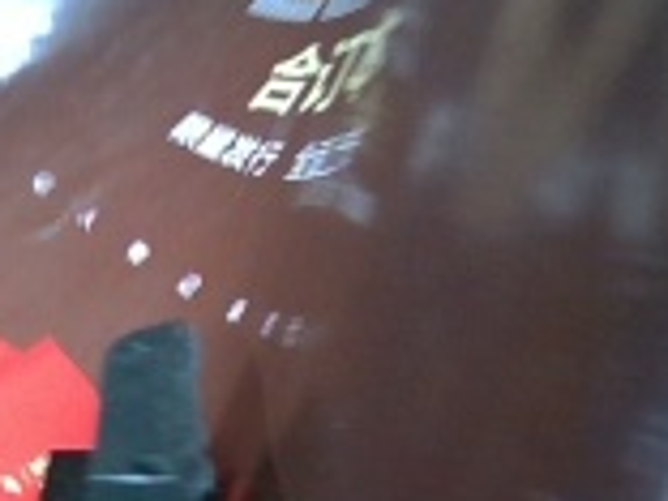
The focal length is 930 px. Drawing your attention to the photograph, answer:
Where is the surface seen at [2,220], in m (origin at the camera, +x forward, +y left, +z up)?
(0.147, 0.054, 0.005)

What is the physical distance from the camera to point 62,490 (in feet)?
0.256

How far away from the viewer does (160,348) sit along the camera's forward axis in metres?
0.092

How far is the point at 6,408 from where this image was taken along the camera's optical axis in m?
0.113

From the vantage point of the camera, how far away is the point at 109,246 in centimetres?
13.3

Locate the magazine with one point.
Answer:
(554, 152)

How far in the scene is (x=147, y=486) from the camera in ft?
0.228

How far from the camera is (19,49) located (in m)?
0.173

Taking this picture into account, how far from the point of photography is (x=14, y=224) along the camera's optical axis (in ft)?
0.474

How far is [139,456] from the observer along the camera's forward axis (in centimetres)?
7.3

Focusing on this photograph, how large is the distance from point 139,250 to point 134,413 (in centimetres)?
5.3

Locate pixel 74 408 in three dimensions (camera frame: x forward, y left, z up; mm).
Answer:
(112, 32, -20)
